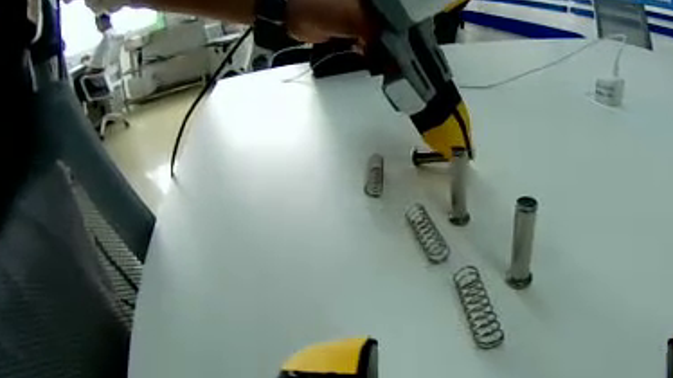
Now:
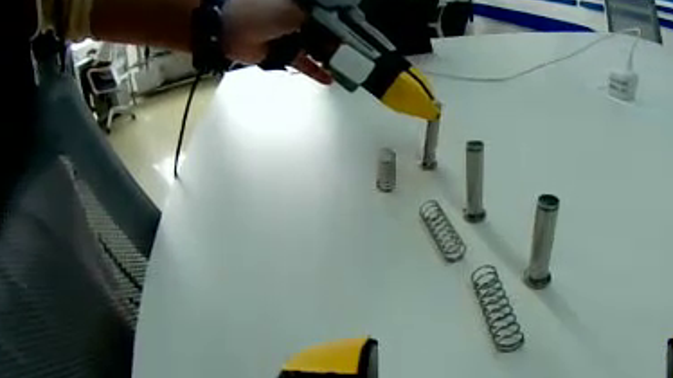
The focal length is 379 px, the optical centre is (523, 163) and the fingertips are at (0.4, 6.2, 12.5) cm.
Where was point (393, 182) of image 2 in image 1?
[381, 187]
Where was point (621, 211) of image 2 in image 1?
[605, 214]
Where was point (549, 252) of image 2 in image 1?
[530, 254]
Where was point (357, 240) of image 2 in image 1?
[346, 243]
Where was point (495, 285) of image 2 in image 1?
[477, 285]
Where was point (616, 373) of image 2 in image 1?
[597, 370]
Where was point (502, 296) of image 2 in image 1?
[484, 295]
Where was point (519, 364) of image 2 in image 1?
[500, 361]
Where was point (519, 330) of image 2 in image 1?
[499, 328]
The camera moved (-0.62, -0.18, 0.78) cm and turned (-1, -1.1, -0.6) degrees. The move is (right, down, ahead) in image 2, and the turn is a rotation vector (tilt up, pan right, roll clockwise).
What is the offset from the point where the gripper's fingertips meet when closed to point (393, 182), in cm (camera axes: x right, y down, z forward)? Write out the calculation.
In image 1: (381, 187)
Lens distortion: small
With the camera's turn undone = (381, 187) rotated by (1, 1.1, 0.6) degrees = (389, 179)
Parallax in x = 389 - 393 = -4 px, too small to triangulate
Estimated depth ~ 29.5 cm
Right of the camera ~ -10.5 cm
Down from the camera ~ 1.5 cm
Offset = (right, down, depth) - fingertips = (-10.5, 1.5, 29.5) - (0.4, 6.2, 12.5) = (-10.9, -4.7, 17.0) cm
Is that point where the fingertips would close? no
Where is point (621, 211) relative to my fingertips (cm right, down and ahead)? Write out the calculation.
In image 1: (605, 214)
Lens distortion: small
With the camera's turn undone = (605, 214) rotated by (1, 1.1, 0.6) degrees = (612, 208)
Parallax in x = 612 - 621 = -9 px, too small to triangulate
Estimated depth ~ 28.9 cm
Right of the camera ~ 7.7 cm
Down from the camera ~ 3.7 cm
Offset = (right, down, depth) - fingertips = (7.7, 3.7, 28.9) - (0.4, 6.2, 12.5) = (7.3, -2.5, 16.4) cm
Is that point where the fingertips would close? no
